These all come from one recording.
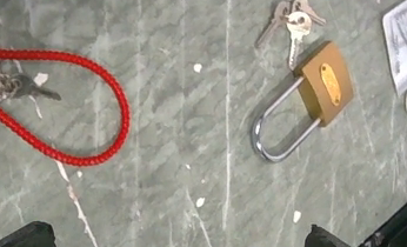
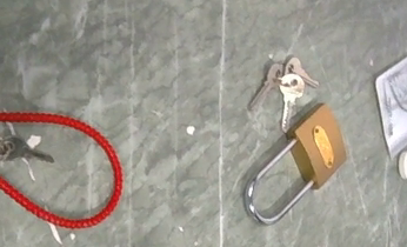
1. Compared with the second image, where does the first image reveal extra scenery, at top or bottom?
Bottom.
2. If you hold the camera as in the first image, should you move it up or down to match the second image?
Up.
